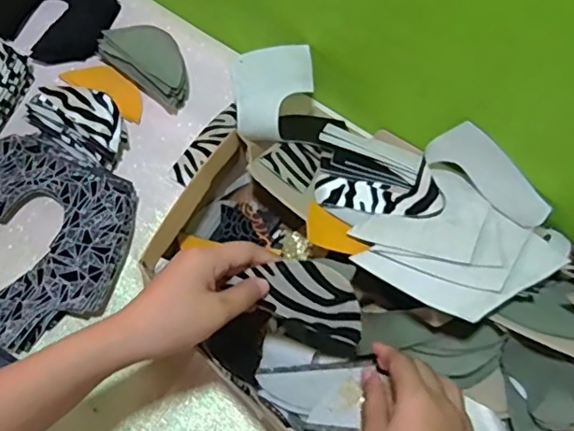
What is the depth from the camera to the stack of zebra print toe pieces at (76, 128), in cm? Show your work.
Opposite edges: (37, 91), (126, 148)
Physical span parallel to the image plane ≈ 11.8 cm
Span in pixels = √((126 - 37)² + (148 - 91)²) = 106 px
Focal length ≈ 570 px
Depth = focal length · physical span / span in pixels = 570 · 11.8 / 106 = 63.5 cm
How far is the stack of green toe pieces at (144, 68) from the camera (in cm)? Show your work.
Opposite edges: (104, 33), (188, 98)
Physical span parallel to the image plane ≈ 12.6 cm
Span in pixels = √((188 - 104)² + (98 - 33)²) = 106 px
Depth = focal length · physical span / span in pixels = 570 · 12.6 / 106 = 67.8 cm
